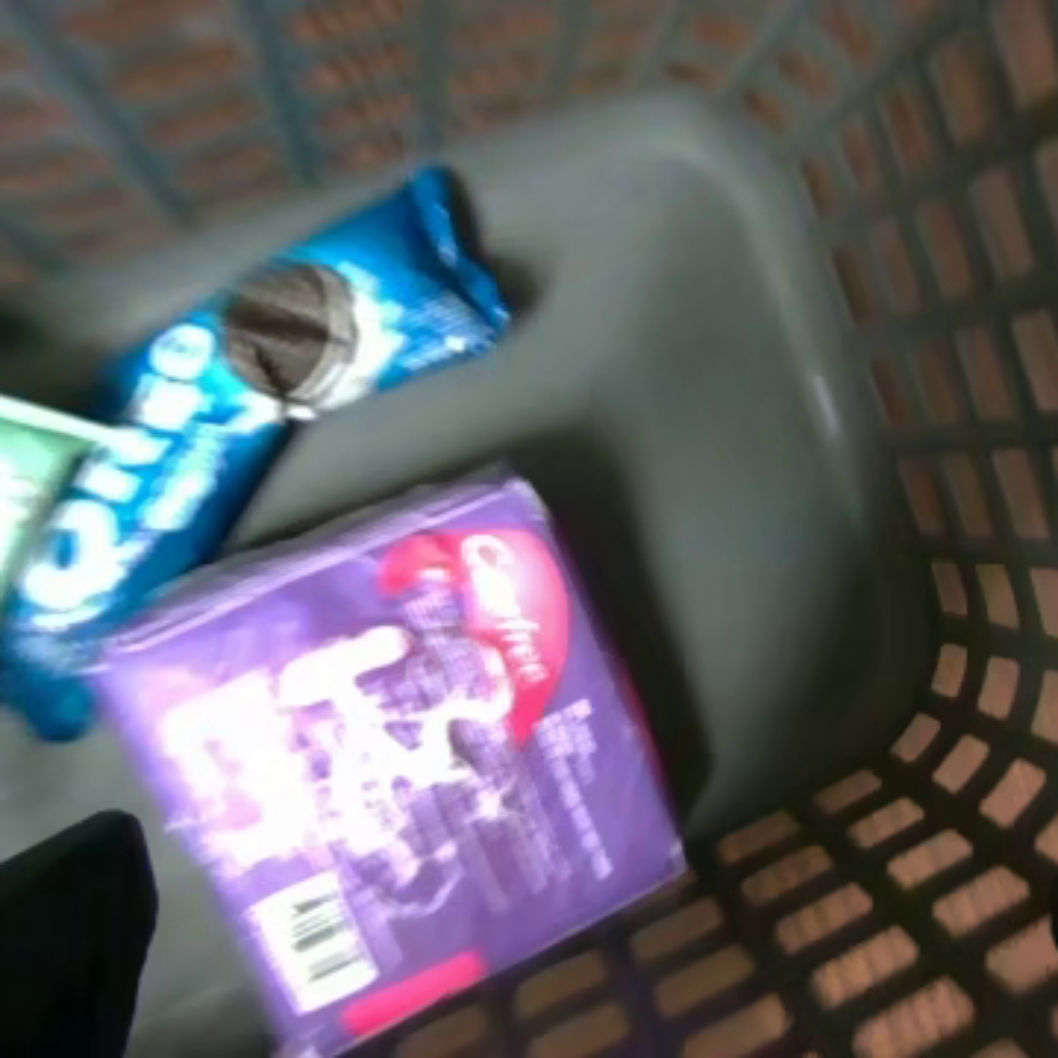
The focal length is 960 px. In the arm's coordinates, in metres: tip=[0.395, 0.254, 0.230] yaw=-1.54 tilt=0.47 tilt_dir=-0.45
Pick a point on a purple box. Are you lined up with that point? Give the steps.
Purple box: pixel (365, 695)
Spot straight below the gripper: (457, 635)
Offset right in the image ≈ -0.022 m
Offset up in the image ≈ -0.014 m
Image right, in the arm's axes = (cos(yaw), sin(yaw)) = (cos(-1.54), sin(-1.54)) = (0.031, -1.000)
Image up, in the arm's axes = (-sin(yaw), cos(yaw)) = (1.000, 0.031)
Move = offset right × image right + offset up × image up = -0.022 × (0.031, -1.000) + (-0.014) × (1.000, 0.031) = (-0.015, 0.022) m
Target = tip + move = (0.395, 0.254) + (-0.015, 0.022) = (0.380, 0.276) m
Distance to move = √((-0.015)² + 0.022²) = 0.027 m
Lined up (within 0.02 m)? 0.027 ≥ 0.02, so no
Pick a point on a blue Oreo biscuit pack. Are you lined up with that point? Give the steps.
Blue Oreo biscuit pack: pixel (371, 307)
Spot straight below the gripper: (457, 635)
Offset right in the image ≈ -0.021 m
Offset up in the image ≈ 0.088 m
Image right, in the arm's axes = (cos(yaw), sin(yaw)) = (cos(-1.54), sin(-1.54)) = (0.031, -1.000)
Image up, in the arm's axes = (-sin(yaw), cos(yaw)) = (1.000, 0.031)
Move = offset right × image right + offset up × image up = -0.021 × (0.031, -1.000) + 0.088 × (1.000, 0.031) = (0.087, 0.024) m
Target = tip + move = (0.395, 0.254) + (0.087, 0.024) = (0.482, 0.278) m
Distance to move = √(0.087² + 0.024²) = 0.090 m
Lined up (within 0.02 m)? 0.090 ≥ 0.02, so no
